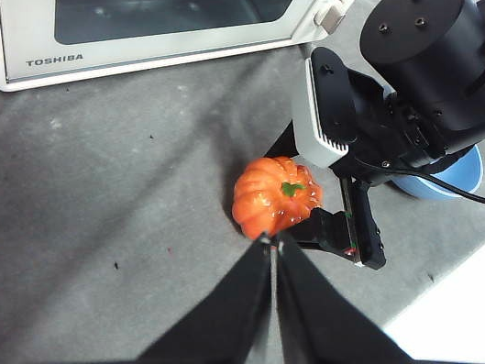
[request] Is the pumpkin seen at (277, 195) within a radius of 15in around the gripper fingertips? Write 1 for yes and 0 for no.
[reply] 1
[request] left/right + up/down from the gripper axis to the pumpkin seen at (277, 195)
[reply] right: 0.1in, then down: 3.6in
